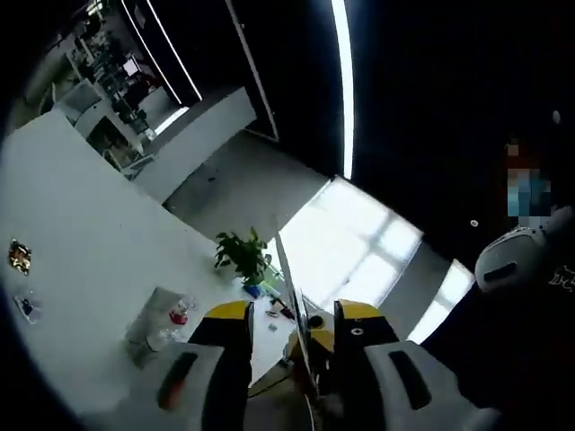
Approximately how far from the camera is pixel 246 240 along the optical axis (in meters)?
2.857

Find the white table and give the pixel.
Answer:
(72,225)

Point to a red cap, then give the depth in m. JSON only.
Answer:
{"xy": [179, 316], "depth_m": 0.262}

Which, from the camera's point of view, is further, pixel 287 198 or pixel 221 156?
pixel 221 156

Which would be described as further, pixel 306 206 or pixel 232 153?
pixel 232 153

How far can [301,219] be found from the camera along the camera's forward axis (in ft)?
9.501

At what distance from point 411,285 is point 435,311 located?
0.605 m

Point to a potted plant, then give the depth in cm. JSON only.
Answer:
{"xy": [243, 255], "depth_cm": 107.8}

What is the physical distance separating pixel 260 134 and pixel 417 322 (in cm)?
459.6

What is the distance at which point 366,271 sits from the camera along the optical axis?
93.03 inches

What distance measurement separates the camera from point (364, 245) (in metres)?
2.530

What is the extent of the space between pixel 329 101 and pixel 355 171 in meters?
1.194

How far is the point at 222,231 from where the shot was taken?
3.003 metres

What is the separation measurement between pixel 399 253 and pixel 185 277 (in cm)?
262.7

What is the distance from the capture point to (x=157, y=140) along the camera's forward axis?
2.412 meters

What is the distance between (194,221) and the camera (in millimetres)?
3184

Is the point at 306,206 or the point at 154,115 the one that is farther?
the point at 154,115

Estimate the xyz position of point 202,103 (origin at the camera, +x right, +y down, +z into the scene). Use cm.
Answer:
(-154.2, -193.8, 263.4)

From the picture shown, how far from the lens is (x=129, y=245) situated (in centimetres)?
46.2

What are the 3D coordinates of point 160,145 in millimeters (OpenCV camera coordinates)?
(-2040, -1076, 2305)
